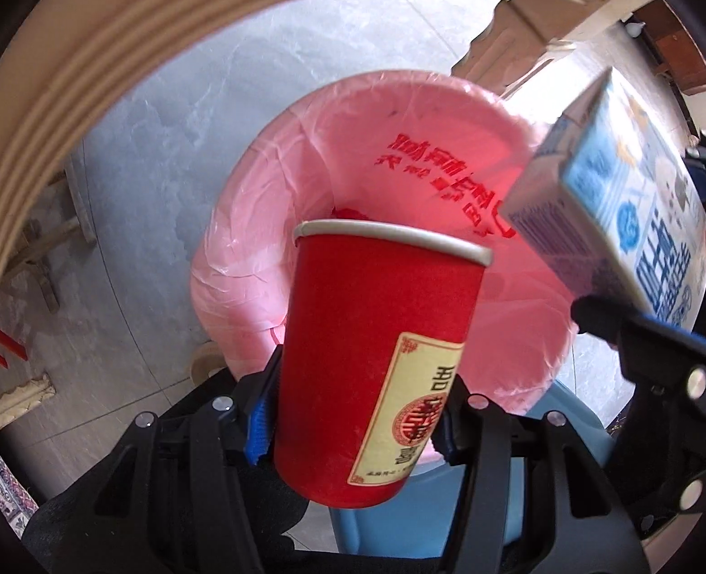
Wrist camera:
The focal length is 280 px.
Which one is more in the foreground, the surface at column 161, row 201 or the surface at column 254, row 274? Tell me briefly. Closer: the surface at column 254, row 274
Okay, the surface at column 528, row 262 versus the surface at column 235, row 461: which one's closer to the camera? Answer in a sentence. Pretty sure it's the surface at column 235, row 461.
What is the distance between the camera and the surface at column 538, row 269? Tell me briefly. 0.197 meters, roughly.
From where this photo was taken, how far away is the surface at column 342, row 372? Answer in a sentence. It's about 0.064 meters away.
